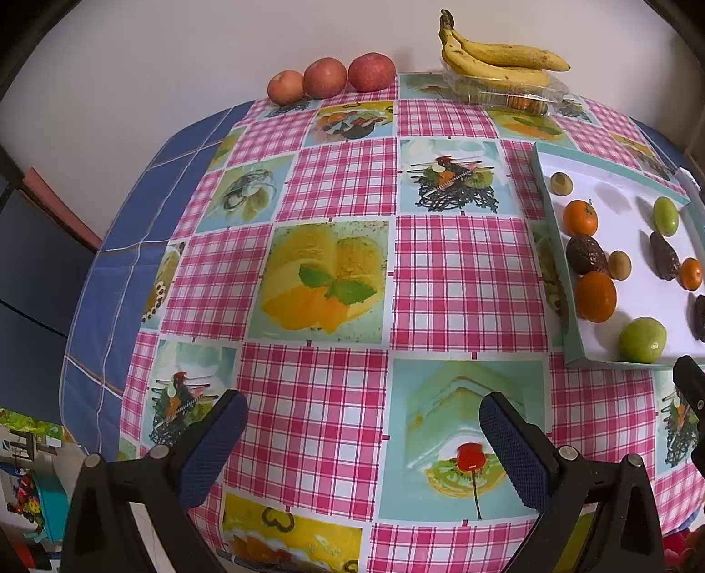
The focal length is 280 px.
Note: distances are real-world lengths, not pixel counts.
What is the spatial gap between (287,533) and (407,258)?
234mm

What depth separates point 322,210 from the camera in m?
0.27

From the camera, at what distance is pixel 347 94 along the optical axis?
1.293 ft

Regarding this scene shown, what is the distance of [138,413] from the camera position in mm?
209

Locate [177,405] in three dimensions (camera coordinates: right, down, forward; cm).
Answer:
(-16.5, 10.6, 20.5)

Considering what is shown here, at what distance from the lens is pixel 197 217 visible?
0.32 meters

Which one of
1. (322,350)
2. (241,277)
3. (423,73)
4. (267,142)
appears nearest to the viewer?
(322,350)

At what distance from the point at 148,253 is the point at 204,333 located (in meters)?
0.19

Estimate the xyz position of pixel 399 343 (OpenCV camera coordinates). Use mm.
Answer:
(33, 40, 193)

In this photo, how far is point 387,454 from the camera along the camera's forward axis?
15.7 cm

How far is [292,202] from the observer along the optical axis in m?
0.28

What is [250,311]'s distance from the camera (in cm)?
23.2

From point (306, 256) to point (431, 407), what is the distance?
0.532 ft

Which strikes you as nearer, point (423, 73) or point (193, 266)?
point (193, 266)

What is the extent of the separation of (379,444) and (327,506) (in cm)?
5.9

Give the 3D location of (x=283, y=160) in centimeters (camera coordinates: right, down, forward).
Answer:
(-8.8, -16.2, 32.4)

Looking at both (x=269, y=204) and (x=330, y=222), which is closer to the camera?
(x=330, y=222)

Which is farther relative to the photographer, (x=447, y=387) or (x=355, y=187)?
(x=355, y=187)

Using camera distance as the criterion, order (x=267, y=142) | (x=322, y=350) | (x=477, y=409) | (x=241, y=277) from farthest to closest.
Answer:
(x=267, y=142), (x=241, y=277), (x=322, y=350), (x=477, y=409)

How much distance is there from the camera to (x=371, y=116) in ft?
1.08

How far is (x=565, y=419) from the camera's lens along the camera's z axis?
0.453 feet

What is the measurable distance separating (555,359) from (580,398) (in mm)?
38

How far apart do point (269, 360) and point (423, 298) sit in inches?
5.08
